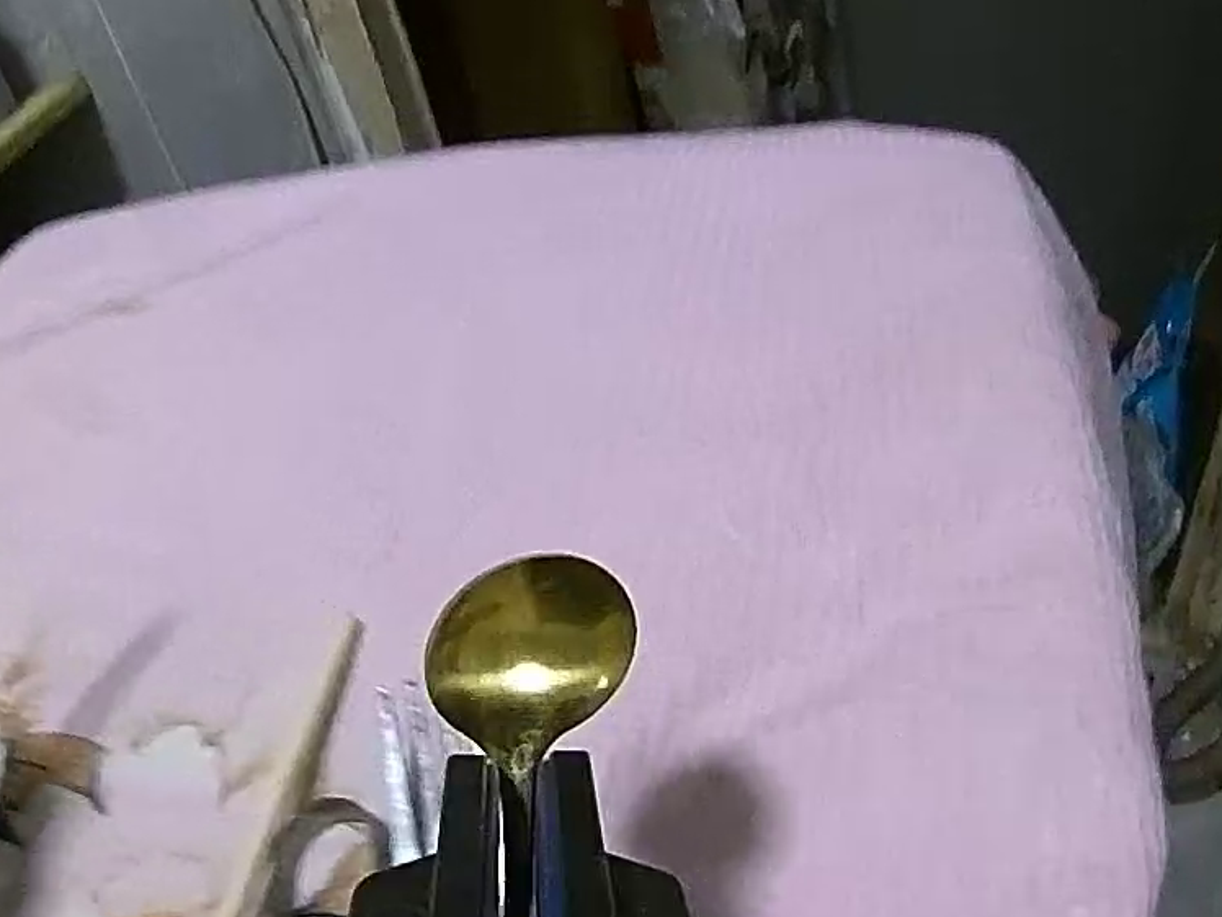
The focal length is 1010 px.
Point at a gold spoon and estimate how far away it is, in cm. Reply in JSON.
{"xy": [531, 644], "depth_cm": 13.0}
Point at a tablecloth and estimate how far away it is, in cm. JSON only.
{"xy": [734, 437], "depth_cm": 24.1}
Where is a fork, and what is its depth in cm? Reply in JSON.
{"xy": [402, 751], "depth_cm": 20.3}
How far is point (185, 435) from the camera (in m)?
0.296
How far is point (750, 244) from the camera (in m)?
0.294
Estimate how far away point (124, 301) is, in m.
0.361
